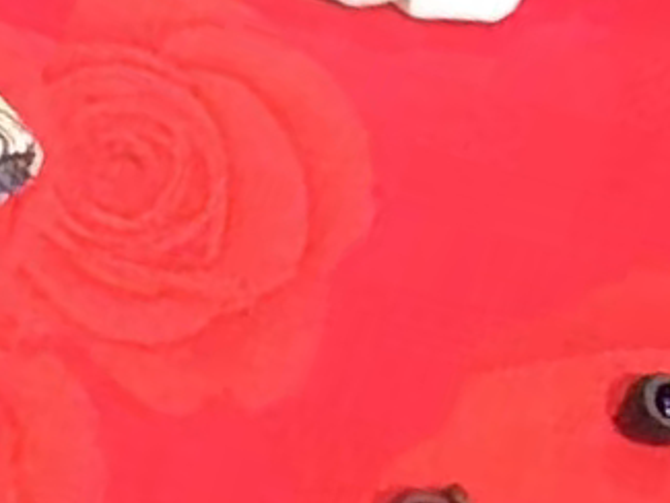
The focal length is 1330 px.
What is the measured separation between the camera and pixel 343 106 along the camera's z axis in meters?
0.320

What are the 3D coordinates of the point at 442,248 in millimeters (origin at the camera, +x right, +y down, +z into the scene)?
(24, -1, 307)

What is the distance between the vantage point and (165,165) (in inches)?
12.15

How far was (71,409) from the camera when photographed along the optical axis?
0.279 metres

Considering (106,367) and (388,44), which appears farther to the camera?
(388,44)

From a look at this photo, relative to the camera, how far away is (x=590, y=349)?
0.300 meters

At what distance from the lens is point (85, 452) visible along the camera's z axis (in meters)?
0.275

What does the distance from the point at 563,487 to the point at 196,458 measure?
7.8cm

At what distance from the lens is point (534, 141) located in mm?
319

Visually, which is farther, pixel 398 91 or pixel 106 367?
pixel 398 91

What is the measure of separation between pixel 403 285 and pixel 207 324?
0.045m

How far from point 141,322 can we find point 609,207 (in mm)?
112

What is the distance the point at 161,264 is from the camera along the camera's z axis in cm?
29.8

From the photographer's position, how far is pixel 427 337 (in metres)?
0.297

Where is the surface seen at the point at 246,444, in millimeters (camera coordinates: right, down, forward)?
(-19, 41, 282)

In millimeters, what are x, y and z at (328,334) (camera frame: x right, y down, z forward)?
(-1, 19, 296)

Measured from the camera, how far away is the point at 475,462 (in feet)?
0.936

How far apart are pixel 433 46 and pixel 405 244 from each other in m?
0.054

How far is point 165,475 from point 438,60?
123 mm
